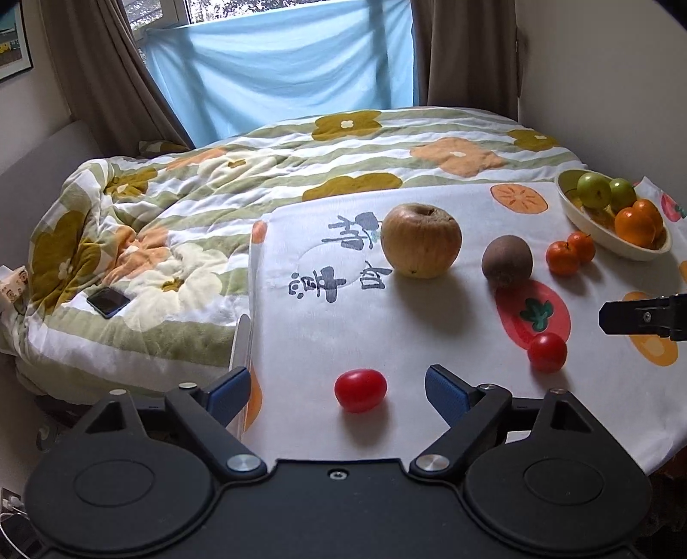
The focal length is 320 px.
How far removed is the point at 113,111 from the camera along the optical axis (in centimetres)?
111.3

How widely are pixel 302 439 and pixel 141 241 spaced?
846 mm

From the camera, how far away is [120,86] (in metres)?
1.026

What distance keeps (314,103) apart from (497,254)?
1505mm

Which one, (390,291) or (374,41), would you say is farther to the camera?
(374,41)

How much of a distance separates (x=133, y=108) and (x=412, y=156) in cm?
138.6

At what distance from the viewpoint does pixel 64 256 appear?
0.643 metres

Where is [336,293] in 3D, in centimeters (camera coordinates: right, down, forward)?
(-0.2, -0.4, 29.8)

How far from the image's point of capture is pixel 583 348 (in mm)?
218

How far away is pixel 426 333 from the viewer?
25.6cm

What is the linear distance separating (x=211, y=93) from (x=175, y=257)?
1.100 m

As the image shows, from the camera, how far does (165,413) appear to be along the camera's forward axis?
8.5 cm

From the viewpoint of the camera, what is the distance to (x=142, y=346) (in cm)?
52.8

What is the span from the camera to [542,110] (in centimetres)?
106.4

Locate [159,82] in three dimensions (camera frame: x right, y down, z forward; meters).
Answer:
(-0.907, -1.096, 1.162)

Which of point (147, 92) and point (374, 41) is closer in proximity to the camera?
point (147, 92)

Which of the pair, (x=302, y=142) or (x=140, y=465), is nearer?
(x=140, y=465)

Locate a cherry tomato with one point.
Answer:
[360, 389]
